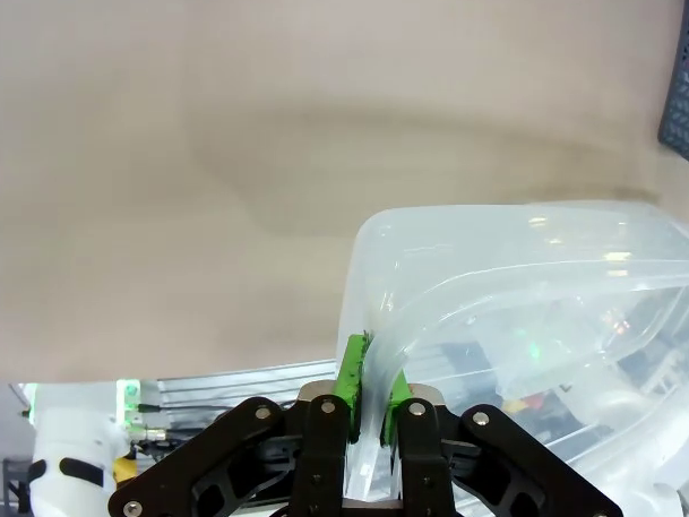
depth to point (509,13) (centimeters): 26.1
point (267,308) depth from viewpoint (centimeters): 35.6
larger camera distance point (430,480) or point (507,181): point (507,181)
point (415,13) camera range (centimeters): 24.7
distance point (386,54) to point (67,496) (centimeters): 52.2
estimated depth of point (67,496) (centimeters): 31.8
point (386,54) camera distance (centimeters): 26.0
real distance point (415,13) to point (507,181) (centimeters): 17.9
